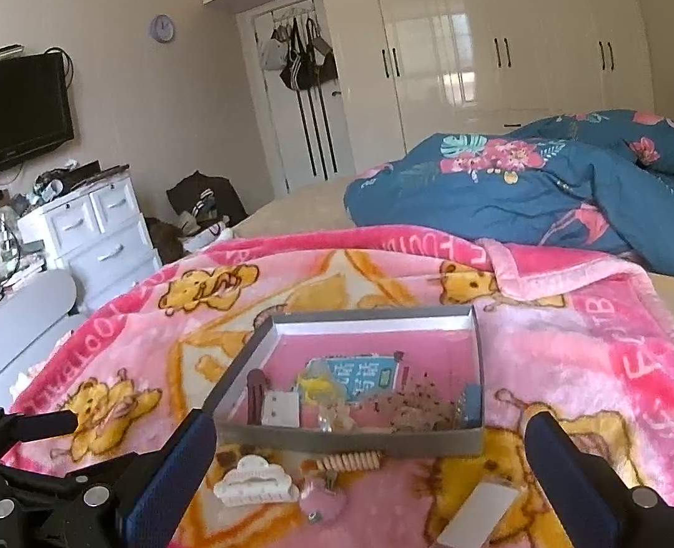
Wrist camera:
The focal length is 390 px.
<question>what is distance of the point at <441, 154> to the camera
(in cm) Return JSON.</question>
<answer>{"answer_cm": 80.4}</answer>
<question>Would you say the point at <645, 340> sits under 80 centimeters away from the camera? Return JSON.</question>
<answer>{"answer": true}</answer>
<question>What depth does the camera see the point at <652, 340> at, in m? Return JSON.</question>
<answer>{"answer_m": 0.345}</answer>
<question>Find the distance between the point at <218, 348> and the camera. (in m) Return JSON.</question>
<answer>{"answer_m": 0.585}</answer>
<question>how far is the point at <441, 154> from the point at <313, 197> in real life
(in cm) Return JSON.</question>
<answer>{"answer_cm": 83.5}</answer>
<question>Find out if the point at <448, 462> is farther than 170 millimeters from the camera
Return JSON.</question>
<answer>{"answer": true}</answer>
